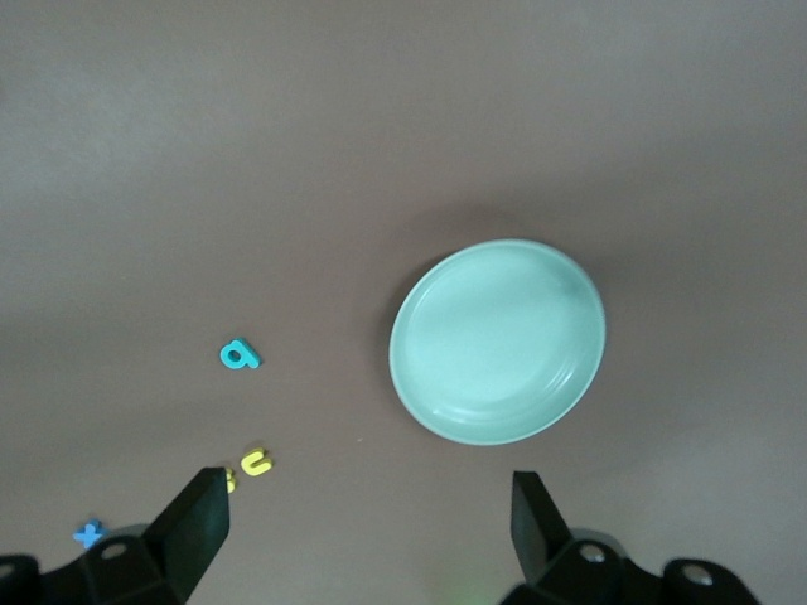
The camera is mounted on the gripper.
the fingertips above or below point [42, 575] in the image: Above.
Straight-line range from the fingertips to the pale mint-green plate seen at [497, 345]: 311 mm.
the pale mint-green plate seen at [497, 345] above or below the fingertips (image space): Above.
